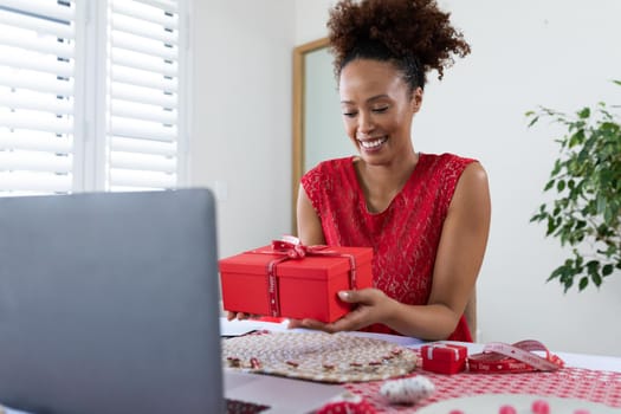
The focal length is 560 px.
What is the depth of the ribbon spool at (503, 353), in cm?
78.3
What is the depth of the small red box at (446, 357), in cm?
77.3
